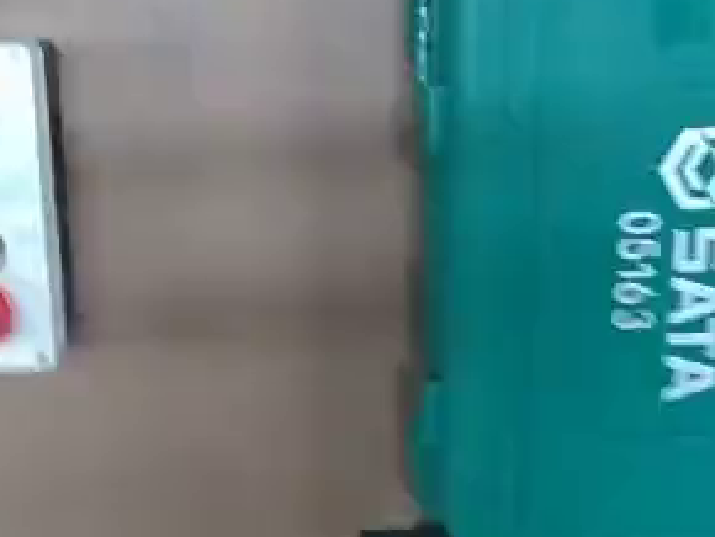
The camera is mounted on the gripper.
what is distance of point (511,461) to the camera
51.9 cm

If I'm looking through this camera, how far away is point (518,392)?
50.8 cm

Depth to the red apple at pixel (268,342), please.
not visible

